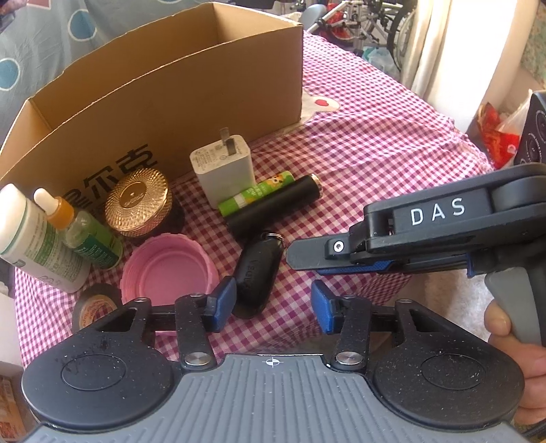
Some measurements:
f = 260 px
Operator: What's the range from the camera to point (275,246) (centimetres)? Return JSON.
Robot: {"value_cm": 16.9}
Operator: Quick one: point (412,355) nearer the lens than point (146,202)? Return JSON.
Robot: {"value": true}
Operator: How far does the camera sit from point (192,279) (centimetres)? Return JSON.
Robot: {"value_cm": 16.9}
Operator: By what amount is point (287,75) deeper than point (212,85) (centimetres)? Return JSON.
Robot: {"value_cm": 2.7}
